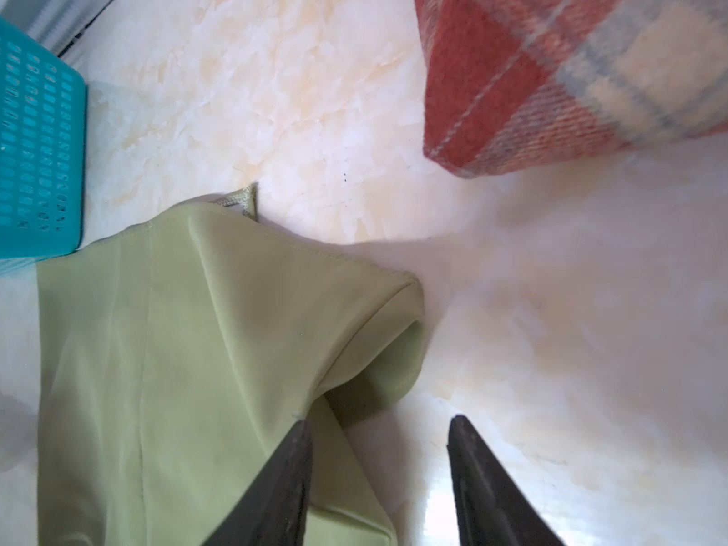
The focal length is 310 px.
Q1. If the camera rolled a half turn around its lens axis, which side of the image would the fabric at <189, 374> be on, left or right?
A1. right

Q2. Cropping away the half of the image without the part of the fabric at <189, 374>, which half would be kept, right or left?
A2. left

